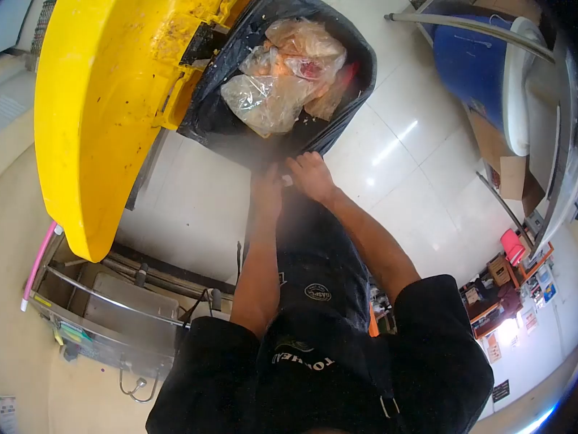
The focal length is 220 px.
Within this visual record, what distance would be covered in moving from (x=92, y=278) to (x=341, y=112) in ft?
4.435

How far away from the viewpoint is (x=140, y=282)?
3.345 ft

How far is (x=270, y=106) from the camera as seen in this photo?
1.718 feet

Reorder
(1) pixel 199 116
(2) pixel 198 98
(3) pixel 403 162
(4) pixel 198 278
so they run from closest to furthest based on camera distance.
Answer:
(2) pixel 198 98, (1) pixel 199 116, (3) pixel 403 162, (4) pixel 198 278

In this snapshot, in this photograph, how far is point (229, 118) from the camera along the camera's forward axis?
0.509m

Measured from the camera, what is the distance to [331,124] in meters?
0.453

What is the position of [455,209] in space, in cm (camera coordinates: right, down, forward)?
(145.6, -6.2, 154.3)

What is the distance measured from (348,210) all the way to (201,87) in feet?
1.245

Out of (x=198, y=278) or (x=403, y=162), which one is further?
(x=198, y=278)

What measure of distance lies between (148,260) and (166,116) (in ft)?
4.631

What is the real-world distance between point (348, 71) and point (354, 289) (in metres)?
0.491

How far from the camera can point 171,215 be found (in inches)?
49.79

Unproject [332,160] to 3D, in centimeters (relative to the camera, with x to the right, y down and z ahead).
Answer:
(22.7, -29.2, 112.4)

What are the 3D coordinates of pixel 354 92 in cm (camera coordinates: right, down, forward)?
(14.8, -26.7, 41.6)

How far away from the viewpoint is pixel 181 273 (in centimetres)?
152.8

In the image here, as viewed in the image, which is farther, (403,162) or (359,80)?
(403,162)

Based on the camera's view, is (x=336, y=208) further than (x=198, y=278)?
No

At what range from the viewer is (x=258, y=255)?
41.6 cm

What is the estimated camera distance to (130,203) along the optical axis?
82.8 centimetres

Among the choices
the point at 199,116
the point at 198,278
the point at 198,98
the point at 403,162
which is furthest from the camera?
the point at 198,278

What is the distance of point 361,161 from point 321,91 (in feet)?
2.388

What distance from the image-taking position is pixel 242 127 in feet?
1.780

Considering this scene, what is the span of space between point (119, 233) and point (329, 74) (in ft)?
5.081
